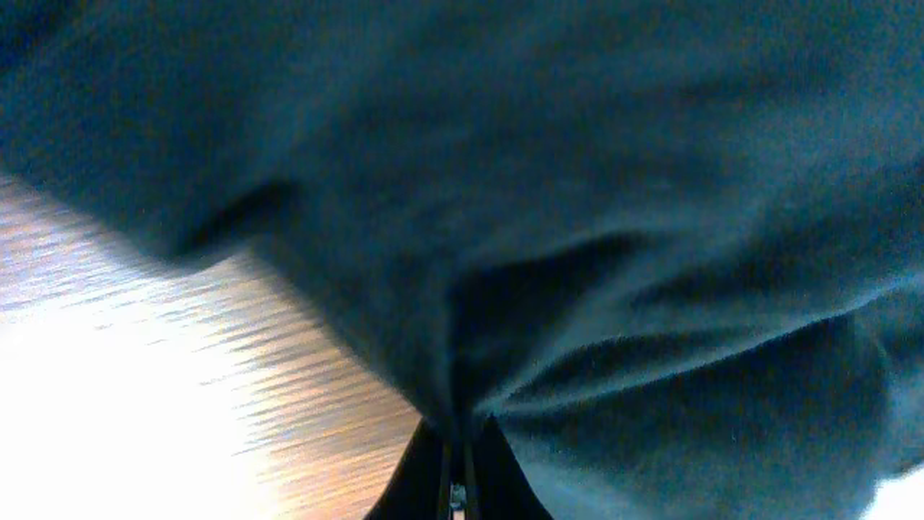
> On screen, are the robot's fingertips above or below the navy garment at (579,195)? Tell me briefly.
The robot's fingertips appear below the navy garment at (579,195) in the picture.
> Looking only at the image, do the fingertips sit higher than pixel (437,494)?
Yes.
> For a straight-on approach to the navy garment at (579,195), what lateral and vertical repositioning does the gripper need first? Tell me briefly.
Correction is 23 millimetres right and 44 millimetres up.
